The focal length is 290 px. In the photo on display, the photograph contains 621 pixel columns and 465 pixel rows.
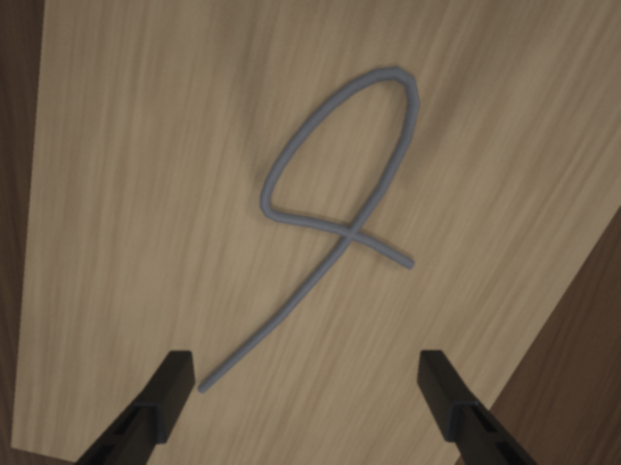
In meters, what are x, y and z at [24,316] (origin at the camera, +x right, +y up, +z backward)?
(-0.192, -0.056, -0.197)

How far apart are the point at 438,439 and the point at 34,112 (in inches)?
13.61

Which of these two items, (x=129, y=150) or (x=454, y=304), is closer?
(x=129, y=150)

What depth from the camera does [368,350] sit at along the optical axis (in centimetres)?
20.5

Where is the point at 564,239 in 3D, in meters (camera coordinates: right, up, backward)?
(0.158, -0.005, -0.183)

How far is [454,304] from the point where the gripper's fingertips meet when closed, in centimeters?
14.3

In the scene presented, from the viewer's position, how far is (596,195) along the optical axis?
17.5 cm

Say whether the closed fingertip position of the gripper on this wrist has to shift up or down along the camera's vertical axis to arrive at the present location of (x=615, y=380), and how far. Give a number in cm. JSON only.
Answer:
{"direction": "down", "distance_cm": 6.6}

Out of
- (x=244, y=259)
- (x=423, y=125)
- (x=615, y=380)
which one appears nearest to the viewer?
(x=423, y=125)

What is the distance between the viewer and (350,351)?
20.5 centimetres

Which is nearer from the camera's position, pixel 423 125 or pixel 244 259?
pixel 423 125

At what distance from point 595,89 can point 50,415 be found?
0.415 meters

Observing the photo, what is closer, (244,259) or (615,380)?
(244,259)

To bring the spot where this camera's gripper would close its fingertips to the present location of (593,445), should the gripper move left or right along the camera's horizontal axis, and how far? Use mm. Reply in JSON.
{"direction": "right", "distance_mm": 223}

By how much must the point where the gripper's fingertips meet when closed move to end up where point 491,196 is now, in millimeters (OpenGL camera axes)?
(109, 63, -85)

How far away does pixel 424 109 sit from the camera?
162mm

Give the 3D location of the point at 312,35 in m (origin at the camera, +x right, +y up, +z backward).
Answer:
(0.001, 0.102, -0.152)

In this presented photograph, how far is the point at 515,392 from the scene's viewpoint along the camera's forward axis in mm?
216

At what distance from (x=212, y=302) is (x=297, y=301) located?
0.057 meters

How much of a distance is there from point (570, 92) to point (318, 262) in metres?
0.168

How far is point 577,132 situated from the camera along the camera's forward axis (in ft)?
0.541

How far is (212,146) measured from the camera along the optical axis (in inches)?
6.57

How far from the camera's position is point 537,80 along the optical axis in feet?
0.517

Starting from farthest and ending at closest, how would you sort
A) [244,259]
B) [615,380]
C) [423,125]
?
[615,380]
[244,259]
[423,125]

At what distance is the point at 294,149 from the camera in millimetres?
162

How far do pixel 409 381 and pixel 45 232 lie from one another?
0.261 m

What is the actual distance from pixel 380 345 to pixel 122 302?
177 mm
